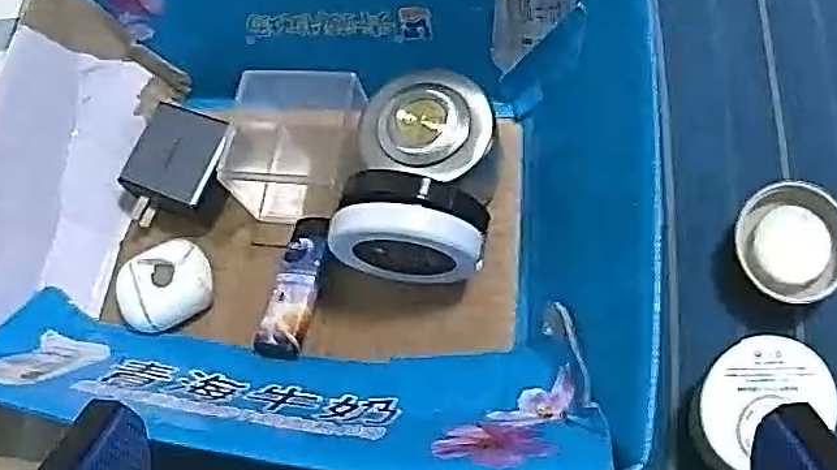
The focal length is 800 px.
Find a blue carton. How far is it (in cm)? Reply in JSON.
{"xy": [590, 215], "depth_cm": 35.8}
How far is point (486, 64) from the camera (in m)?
0.439
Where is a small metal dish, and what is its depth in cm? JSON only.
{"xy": [794, 242], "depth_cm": 38.7}
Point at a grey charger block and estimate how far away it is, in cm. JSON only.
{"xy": [171, 158], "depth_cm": 44.2}
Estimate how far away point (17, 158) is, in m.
0.407
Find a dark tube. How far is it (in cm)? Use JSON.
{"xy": [294, 300], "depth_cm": 41.2}
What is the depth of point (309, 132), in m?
0.403
